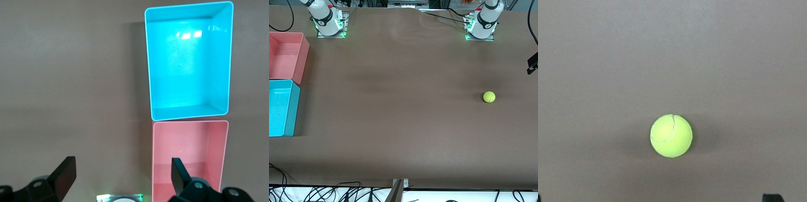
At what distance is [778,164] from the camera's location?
23.18 inches

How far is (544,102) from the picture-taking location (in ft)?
1.912

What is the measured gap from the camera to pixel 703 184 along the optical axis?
0.597 metres

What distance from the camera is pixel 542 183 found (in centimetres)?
60.4

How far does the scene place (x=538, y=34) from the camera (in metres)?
0.576

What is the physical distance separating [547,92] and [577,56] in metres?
0.072

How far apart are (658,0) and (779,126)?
0.876 ft

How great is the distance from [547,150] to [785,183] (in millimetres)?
372

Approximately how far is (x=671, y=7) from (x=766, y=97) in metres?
0.199

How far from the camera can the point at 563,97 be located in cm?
58.0

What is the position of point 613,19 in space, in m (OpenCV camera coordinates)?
(-0.091, -0.125, 0.568)

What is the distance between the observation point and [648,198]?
0.605m

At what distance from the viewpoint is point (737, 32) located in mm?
560

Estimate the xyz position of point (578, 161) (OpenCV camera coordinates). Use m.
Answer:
(-0.146, 0.094, 0.598)

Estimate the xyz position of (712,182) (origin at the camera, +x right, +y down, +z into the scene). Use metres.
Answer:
(0.063, 0.124, 0.596)

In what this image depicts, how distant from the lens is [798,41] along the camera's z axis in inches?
21.93

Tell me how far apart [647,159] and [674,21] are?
0.216 meters

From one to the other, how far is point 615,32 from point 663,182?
244mm
